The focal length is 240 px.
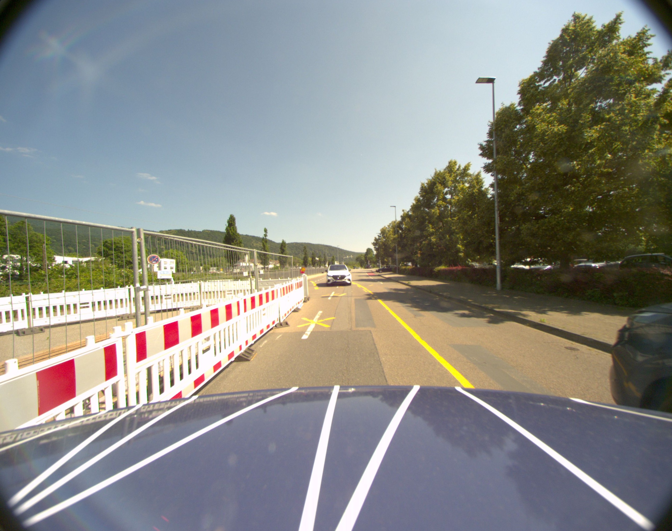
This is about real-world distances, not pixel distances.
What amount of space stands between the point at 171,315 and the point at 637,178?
56.0 feet

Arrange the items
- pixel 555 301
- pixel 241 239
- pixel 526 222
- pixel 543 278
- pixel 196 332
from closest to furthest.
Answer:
1. pixel 196 332
2. pixel 555 301
3. pixel 543 278
4. pixel 526 222
5. pixel 241 239

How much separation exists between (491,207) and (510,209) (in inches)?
45.1

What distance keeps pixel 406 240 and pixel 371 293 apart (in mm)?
22410

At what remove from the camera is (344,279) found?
1774cm

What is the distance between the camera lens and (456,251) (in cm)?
2004

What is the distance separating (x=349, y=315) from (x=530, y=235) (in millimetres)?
7751

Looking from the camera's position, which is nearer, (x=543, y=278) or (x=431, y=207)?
(x=543, y=278)

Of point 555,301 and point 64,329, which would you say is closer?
point 64,329

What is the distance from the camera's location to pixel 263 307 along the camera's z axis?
17.7ft

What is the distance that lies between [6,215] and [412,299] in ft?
341

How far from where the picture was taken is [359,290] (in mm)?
15472

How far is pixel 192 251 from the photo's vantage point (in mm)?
3533

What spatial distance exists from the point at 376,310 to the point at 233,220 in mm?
15977

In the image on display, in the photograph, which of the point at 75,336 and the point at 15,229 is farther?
the point at 15,229

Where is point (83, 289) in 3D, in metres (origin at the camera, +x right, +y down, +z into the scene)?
(-13.48, 1.12, 12.51)

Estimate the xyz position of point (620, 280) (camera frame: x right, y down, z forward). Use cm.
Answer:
(789, 34, 659)

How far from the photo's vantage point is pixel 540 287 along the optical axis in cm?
930

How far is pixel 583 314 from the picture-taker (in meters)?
6.63

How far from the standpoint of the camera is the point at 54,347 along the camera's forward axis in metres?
5.56

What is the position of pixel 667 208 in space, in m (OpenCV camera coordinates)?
(9.19, -1.67, 6.56)

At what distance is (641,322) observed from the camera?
222 inches

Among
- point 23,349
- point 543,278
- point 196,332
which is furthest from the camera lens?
point 543,278
